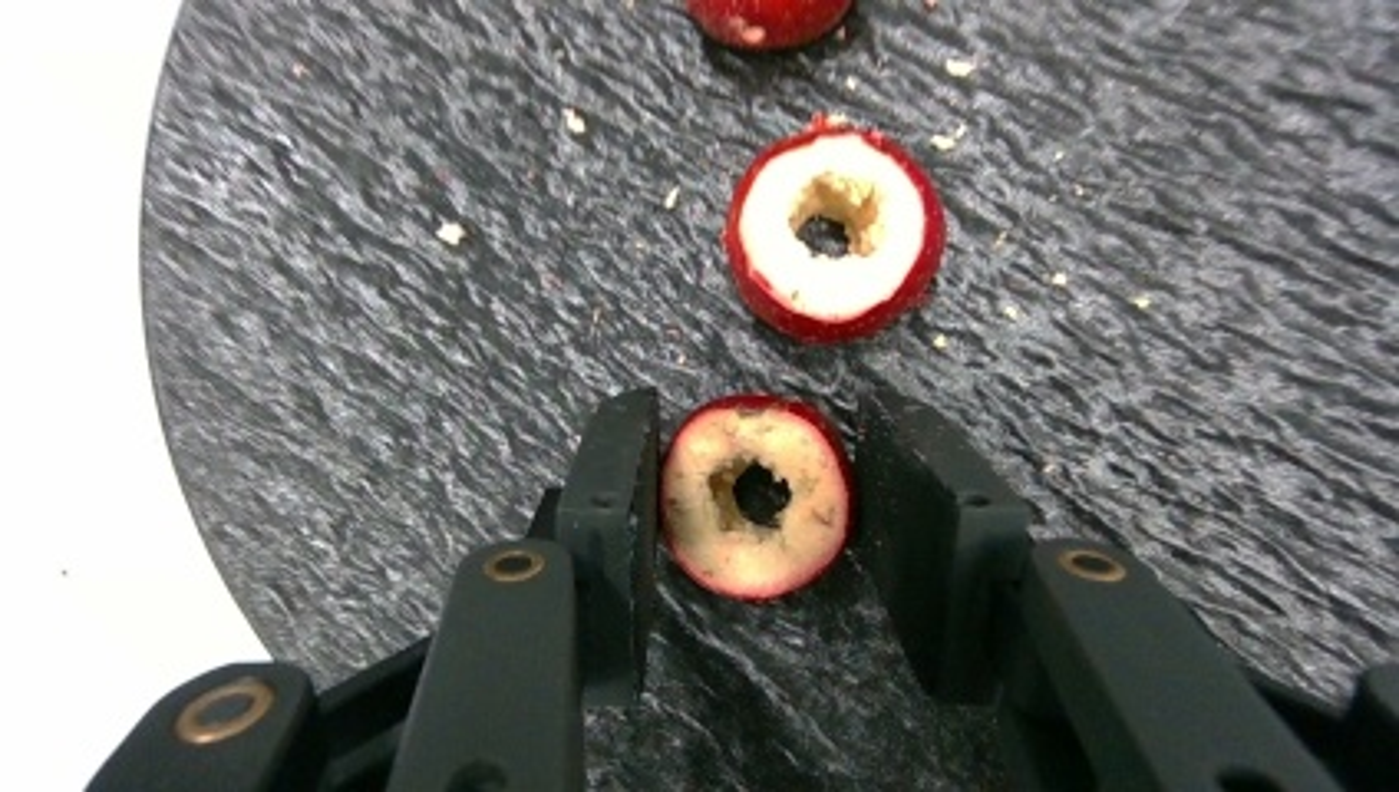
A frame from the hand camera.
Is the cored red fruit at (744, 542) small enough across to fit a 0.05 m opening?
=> Yes.
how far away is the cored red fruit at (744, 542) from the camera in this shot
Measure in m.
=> About 0.083 m.
